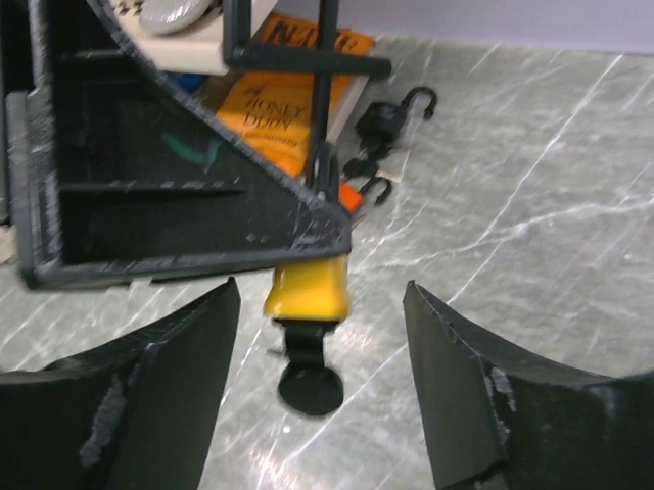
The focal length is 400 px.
1. Does point (304, 21) or point (211, 323) sit farther from the camera?
point (304, 21)
2. Report the depth value at the padlock located at (307, 289). Round it.
approximately 13 cm
3. Is the camera closer to the black-headed key located at (310, 380) than to point (53, 353)? Write 1 for yes and 0 for no.
1
4. Depth reading at point (519, 419)? Round it.
approximately 6 cm
5. Where along the depth axis is point (329, 210), counting from the camera? Round it.
approximately 12 cm
